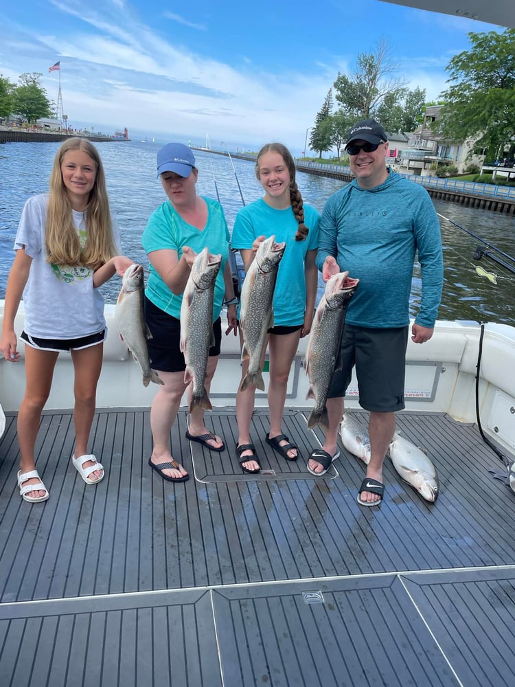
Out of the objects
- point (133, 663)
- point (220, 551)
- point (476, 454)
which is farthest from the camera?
point (476, 454)

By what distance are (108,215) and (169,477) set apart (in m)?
1.67

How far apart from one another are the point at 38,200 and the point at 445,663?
9.68ft

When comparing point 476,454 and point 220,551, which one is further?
point 476,454

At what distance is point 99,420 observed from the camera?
3697mm

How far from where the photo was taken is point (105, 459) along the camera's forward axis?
325cm

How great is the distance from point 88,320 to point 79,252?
0.38m

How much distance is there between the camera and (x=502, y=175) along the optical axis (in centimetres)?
4578

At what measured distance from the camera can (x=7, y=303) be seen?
250 centimetres

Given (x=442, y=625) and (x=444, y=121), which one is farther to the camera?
(x=444, y=121)

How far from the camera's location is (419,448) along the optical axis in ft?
11.7

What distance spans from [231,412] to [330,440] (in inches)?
38.8

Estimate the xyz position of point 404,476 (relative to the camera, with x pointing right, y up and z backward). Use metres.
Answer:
(1.04, -0.94, -3.30)

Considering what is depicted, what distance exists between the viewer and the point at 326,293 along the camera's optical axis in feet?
8.45

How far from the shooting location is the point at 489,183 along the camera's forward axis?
137 ft

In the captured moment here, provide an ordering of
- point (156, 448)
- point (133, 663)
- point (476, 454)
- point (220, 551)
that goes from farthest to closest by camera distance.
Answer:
point (476, 454), point (156, 448), point (220, 551), point (133, 663)

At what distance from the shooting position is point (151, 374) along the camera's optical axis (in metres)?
2.64

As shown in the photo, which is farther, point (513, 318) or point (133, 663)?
point (513, 318)

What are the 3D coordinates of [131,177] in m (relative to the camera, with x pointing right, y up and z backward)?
(-8.12, 10.68, -30.00)

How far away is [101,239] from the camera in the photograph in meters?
2.59

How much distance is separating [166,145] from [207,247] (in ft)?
2.14

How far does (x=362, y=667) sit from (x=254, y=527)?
0.91 metres

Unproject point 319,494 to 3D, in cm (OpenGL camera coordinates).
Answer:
(41, -100, -308)
